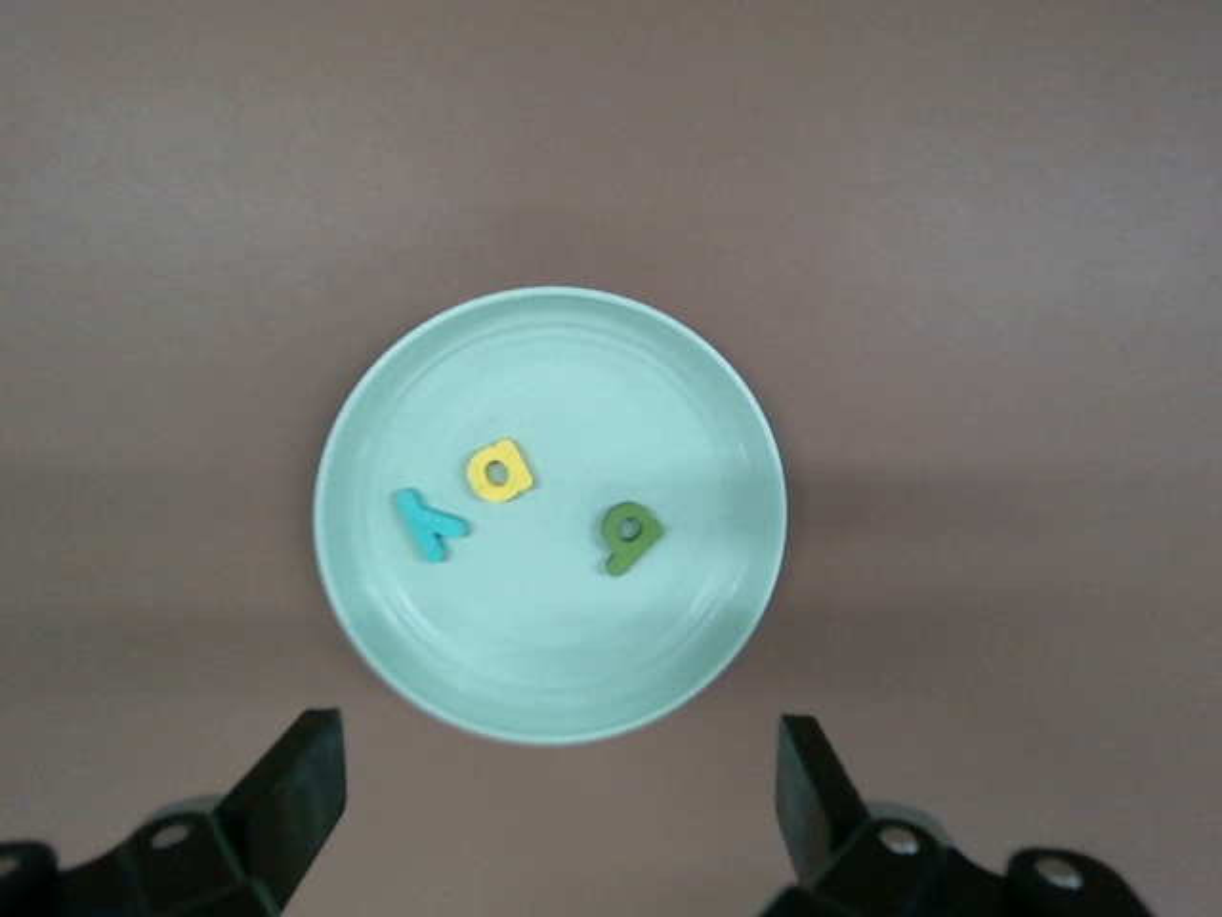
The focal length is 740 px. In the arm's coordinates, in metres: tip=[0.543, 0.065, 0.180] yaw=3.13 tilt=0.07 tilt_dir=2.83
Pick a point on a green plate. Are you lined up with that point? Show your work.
Green plate: at (510, 639)
Spot straight below the gripper: (560, 540)
Offset right in the picture ≈ -0.024 m
Offset up in the picture ≈ -0.046 m
Picture right, in the arm's axes = (cos(yaw), sin(yaw)) = (cos(3.13), sin(3.13)) = (-1.000, 0.012)
Picture up, in the arm's axes = (-sin(yaw), cos(yaw)) = (-0.012, -1.000)
Move = offset right * picture right + offset up * picture up = -0.024 * (-1.000, 0.012) + (-0.046) * (-0.012, -1.000) = (0.025, 0.046) m
Goal = tip + move = (0.543, 0.065) + (0.025, 0.046) = (0.568, 0.111) m
Length of the move = sqrt(0.025^2 + 0.046^2) = 0.052 m
Lined up (within 0.02 m)? 0.052 >= 0.02, so no
